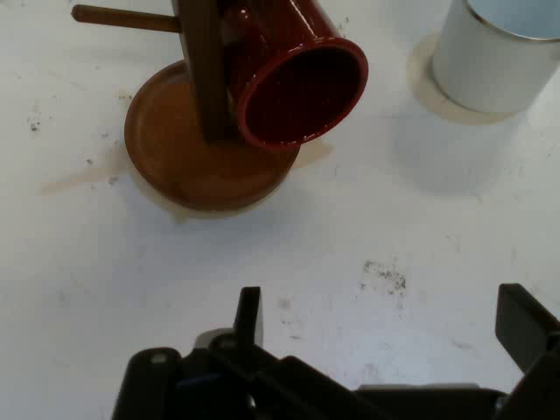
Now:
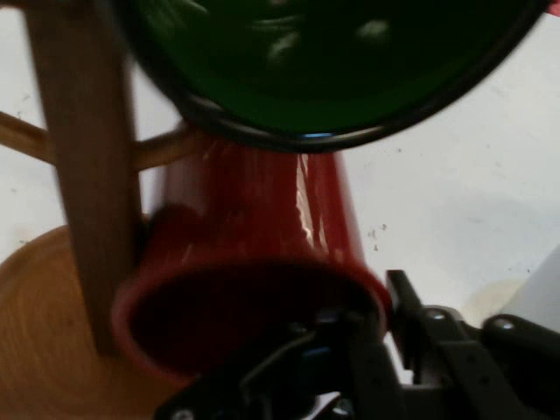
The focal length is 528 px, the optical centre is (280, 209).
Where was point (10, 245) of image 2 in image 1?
[115, 101]
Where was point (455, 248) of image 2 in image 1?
[398, 20]
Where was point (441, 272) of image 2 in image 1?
[390, 39]
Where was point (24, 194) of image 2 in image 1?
[105, 67]
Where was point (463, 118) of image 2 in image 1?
out of view
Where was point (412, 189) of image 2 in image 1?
out of view
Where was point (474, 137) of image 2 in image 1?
out of view
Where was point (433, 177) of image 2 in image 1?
out of view
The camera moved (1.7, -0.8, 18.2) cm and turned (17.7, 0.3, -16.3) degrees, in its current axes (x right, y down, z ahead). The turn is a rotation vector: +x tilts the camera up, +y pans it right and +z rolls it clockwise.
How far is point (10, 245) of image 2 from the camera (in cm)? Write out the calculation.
Match in image 1: (115, 101)
Lens distortion: small
Without the rotation = (115, 101) rotated by (-17.7, -0.3, 16.3) degrees = (130, 222)
Disparity in x = 130 - 10 = 120 px
Pixels from centre = 130 - 280 = -150 px
Depth = (focal length · move right - pixels from centre · move ahead) / disparity = (528 · 1.7 - (-150) · 18.2) / 120 = (897.6 - (-2730)) / 120 = 3627.6 / 120 = 30.2 cm
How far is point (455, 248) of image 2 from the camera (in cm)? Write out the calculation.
Match in image 1: (398, 20)
Lens distortion: small
Without the rotation = (398, 20) rotated by (-17.7, -0.3, 16.3) degrees = (413, 226)
Disparity in x = 413 - 455 = -42 px
Pixels from centre = 413 - 280 = 133 px
Depth = (focal length · move right - pixels from centre · move ahead) / disparity = (528 · 1.7 - 133 · 18.2) / (-42) = (897.6 - 2420.6) / (-42) = -1523 / (-42) = 36.3 cm
